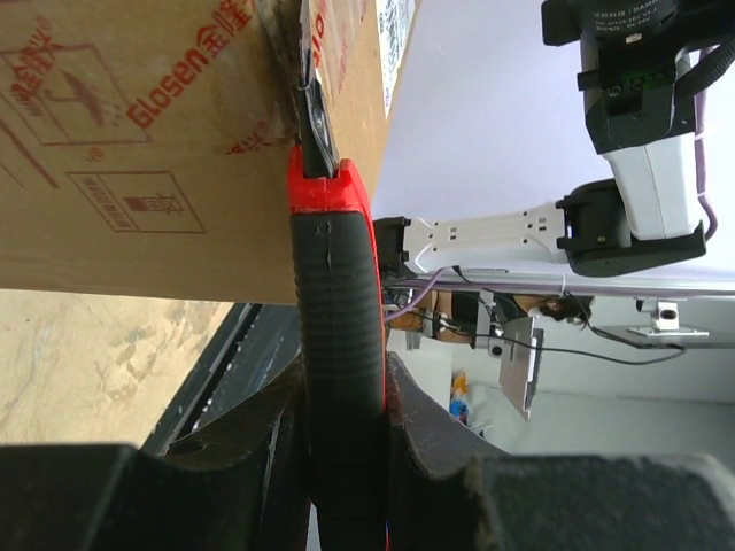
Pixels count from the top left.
When you look at this picture and think about how far things are from the camera, which would you say is nearer, pixel (x=77, y=36) or pixel (x=662, y=395)?
Answer:
Pixel (x=77, y=36).
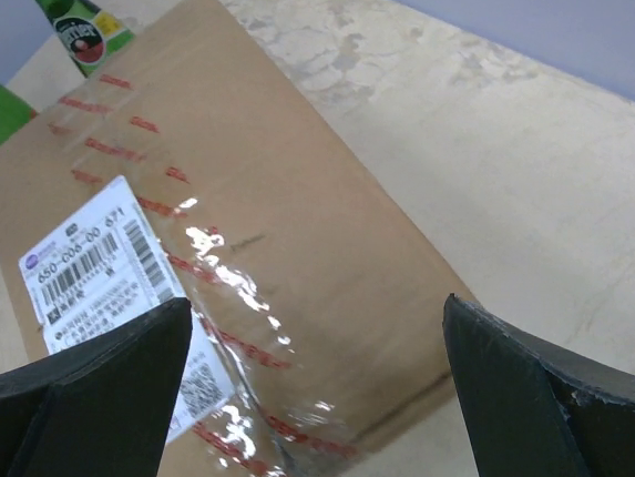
When you look at this picture and think about how far things are from the camera, which would you say is nearer, pixel (x=51, y=90) or pixel (x=104, y=335)?
Answer:
Pixel (x=104, y=335).
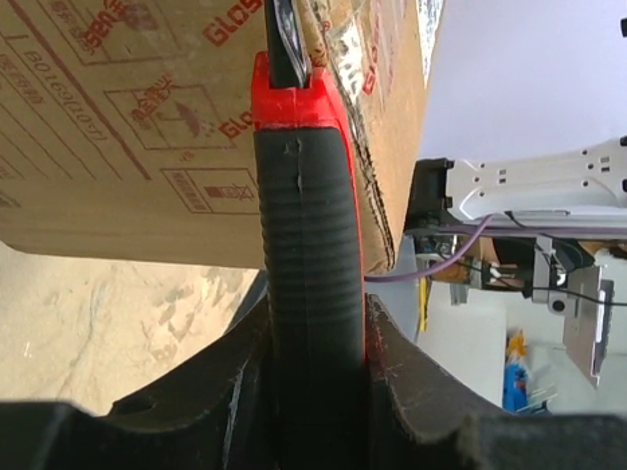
When you look at this picture and think about how far things are from the camera, which would you say is nearer, pixel (x=553, y=269) or pixel (x=445, y=348)?
Answer:
Pixel (x=553, y=269).
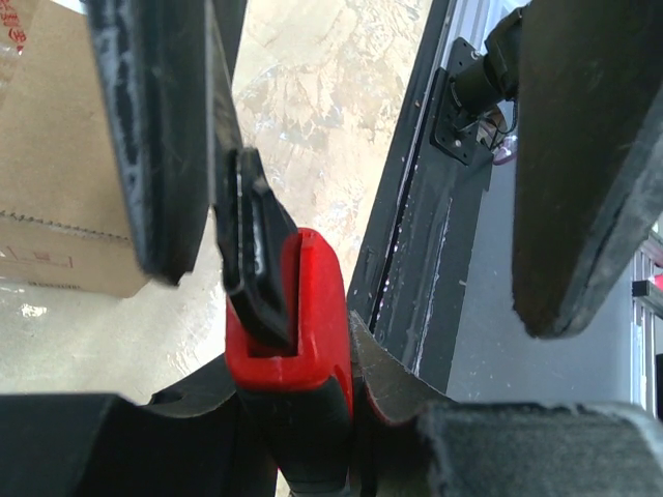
When you look at this picture and think about how far things are from the camera, which would you say is nearer, pixel (x=428, y=400) or pixel (x=81, y=380)?
Answer:
Pixel (x=428, y=400).
